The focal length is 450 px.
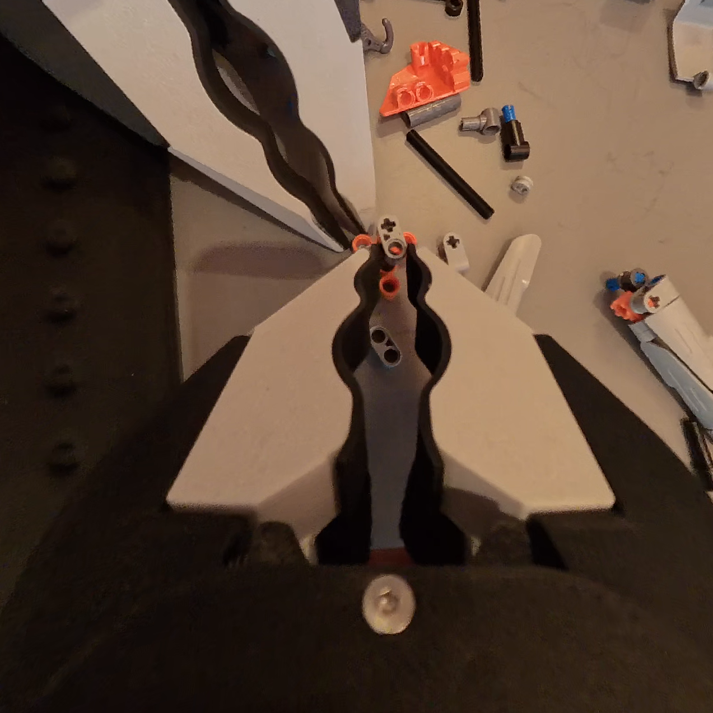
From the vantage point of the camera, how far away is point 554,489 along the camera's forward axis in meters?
0.067

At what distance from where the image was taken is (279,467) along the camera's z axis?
0.237 feet

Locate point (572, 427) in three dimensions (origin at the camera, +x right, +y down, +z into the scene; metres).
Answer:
(0.036, 0.011, 0.075)

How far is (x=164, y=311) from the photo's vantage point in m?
0.155

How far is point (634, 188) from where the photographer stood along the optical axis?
172 mm

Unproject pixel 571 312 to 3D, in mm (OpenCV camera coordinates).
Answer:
(84, -18, 167)

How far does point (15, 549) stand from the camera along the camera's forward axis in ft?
0.452

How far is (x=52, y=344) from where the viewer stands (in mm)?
143

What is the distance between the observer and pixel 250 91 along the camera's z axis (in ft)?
0.565

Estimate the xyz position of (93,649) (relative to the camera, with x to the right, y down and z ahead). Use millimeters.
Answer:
(-26, 29, 53)

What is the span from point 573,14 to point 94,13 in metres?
0.194

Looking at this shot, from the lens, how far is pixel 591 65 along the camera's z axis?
0.176 meters

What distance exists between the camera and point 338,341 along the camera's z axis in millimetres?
94

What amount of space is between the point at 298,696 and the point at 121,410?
0.115 metres
